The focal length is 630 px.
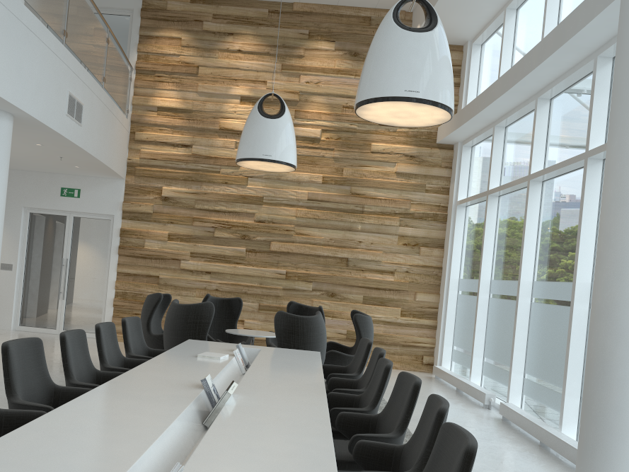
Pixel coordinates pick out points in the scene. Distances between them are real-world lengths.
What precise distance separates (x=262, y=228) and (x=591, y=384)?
8.01 meters

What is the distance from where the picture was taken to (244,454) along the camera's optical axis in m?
2.80

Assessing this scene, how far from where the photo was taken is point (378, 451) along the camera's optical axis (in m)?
3.65

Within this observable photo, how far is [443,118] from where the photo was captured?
567 centimetres

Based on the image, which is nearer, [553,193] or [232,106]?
[553,193]

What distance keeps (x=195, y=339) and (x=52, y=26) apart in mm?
4174

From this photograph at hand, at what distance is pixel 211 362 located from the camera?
5.47m

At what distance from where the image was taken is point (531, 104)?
8.77m

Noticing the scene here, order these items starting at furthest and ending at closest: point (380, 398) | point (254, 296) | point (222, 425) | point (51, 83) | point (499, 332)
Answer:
point (254, 296) → point (499, 332) → point (51, 83) → point (380, 398) → point (222, 425)

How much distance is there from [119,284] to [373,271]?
191 inches

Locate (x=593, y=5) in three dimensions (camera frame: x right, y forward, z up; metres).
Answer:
(2.68, 6.24, 2.21)

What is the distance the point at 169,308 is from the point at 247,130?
2743 millimetres

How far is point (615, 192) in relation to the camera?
455 centimetres

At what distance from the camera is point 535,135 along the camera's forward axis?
8430 millimetres

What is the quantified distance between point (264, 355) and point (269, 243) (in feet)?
18.7

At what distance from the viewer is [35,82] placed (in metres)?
7.26

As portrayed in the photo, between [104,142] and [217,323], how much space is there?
3.44 metres

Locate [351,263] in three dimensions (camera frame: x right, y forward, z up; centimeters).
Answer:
(70, 1179, -52)

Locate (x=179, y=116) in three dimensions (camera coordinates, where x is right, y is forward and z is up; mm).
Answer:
(-2574, 12093, 2268)

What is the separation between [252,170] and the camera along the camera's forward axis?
39.2 feet

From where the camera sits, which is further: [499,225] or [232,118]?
[232,118]

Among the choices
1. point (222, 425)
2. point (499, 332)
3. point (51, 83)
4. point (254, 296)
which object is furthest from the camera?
point (254, 296)
